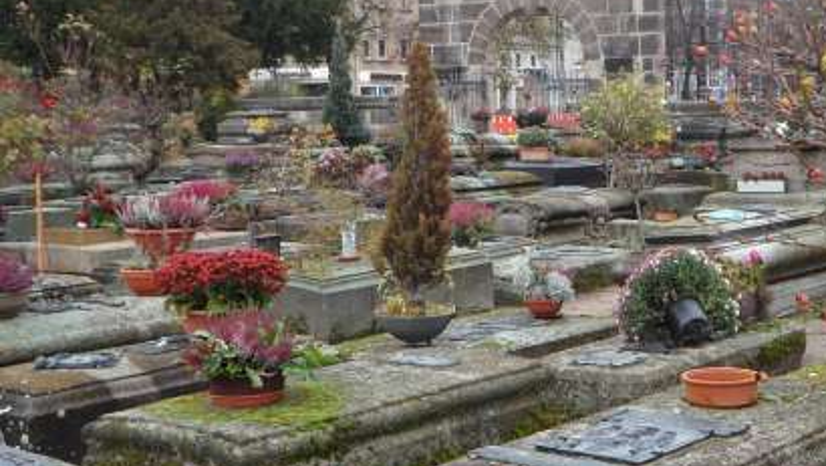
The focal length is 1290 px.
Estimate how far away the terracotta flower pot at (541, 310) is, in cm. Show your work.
Opposite edges: (524, 305), (563, 305)
Physical size: about 30.3 cm
Size in pixels = 563 - 524 = 39 px
Distance from the camera = focal length * physical size / size in pixels = 1290 * 30.3 / 39 = 1002.2 cm
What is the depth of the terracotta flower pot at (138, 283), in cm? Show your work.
Opposite edges: (122, 281), (159, 281)
Physical size: about 30.6 cm
Size in pixels = 159 - 122 = 37 px
Distance from the camera = focal length * physical size / size in pixels = 1290 * 30.6 / 37 = 1066.9 cm
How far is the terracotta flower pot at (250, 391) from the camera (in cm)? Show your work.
Opposite edges: (209, 396), (285, 387)
Physical size: about 39.0 cm
Size in pixels = sqrt((285 - 209)^2 + (396 - 387)^2) = 77 px
Distance from the camera = focal length * physical size / size in pixels = 1290 * 39.0 / 77 = 653.4 cm
